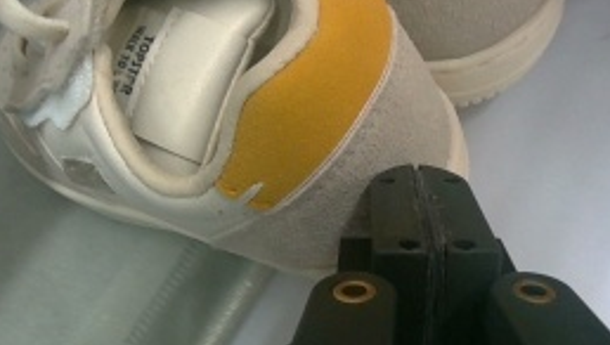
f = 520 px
what's the gap in depth from the soft yellow collar @ x=308, y=76 to point x=287, y=289
Answer in a sentence.
Point x=287, y=289 sits 3.1 inches further back.

Can you estimate how far point x=159, y=55 is from the soft yellow collar @ x=308, y=76? Tell me briefly.
Estimated: 1.5 inches.

Say how far point x=596, y=119 is from point x=287, y=289. Answer in a sentence.
My estimate is 4.2 inches.

How far is point x=299, y=79 located from point x=372, y=329? Answer in a sentence.
The distance is about 1.5 inches.

Given 3 inches, is point x=159, y=55 nearer the camera than that?
No.

How far into the scene is point x=372, y=329, counting from the camera? Answer in a sentence.
That's 2.4 inches.

Give me the range from the camera to point x=299, y=79. Tell me briefly.
3.0 inches from the camera.

Which one is more in the foreground, point x=440, y=27 or point x=407, y=301? Tell me briefly.
Point x=407, y=301, by the look of it.

